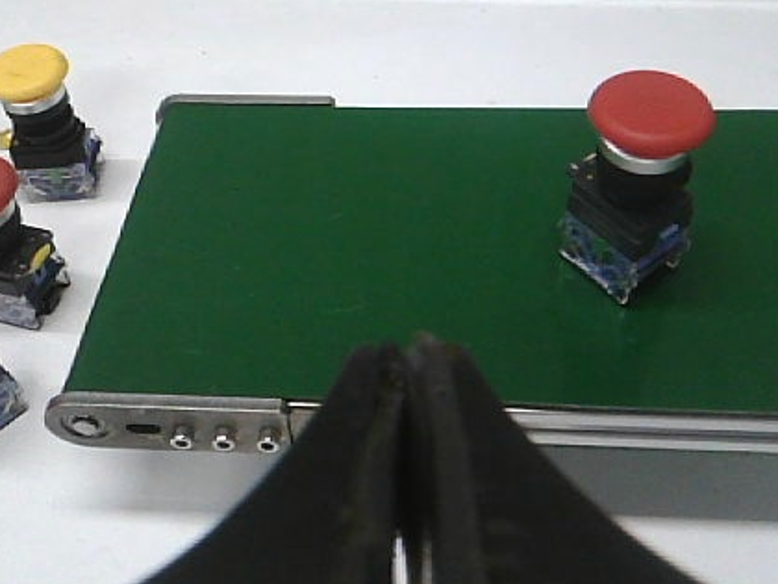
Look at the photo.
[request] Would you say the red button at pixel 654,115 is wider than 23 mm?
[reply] yes
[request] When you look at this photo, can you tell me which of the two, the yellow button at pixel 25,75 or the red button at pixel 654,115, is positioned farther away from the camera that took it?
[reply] the yellow button
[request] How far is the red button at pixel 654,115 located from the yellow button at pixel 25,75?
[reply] 28.1 cm
